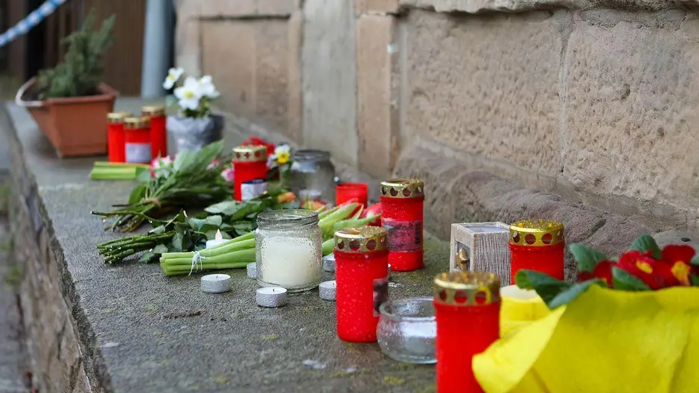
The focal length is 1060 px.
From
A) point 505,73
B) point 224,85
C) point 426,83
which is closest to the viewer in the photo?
point 505,73

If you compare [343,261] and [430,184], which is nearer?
[343,261]

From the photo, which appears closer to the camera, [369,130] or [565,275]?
[565,275]

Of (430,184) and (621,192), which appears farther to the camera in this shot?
(430,184)

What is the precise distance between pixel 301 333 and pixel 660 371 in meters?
0.76

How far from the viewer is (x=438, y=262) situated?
2.82m

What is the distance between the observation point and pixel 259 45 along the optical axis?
5.39m

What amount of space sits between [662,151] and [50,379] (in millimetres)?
2059

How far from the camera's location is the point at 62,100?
4.75 metres

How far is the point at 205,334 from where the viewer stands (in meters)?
2.22

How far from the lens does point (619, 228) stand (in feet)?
7.49

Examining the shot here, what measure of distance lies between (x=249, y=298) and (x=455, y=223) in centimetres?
54

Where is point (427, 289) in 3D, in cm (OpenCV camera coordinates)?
(18, 22, 254)

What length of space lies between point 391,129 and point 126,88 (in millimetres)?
5584

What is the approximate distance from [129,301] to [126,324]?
18 cm

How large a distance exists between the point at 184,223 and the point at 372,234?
0.96m

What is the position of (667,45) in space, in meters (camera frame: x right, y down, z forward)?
(0.63, -0.30, 2.14)

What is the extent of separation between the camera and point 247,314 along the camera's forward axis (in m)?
2.37

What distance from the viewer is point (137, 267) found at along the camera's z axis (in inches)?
110

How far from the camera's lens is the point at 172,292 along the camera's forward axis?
2.56 meters

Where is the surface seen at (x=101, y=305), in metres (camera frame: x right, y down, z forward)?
(-0.57, 0.25, 2.43)

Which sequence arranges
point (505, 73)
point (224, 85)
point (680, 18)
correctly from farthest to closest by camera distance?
point (224, 85)
point (505, 73)
point (680, 18)

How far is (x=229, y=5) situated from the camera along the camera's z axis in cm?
590
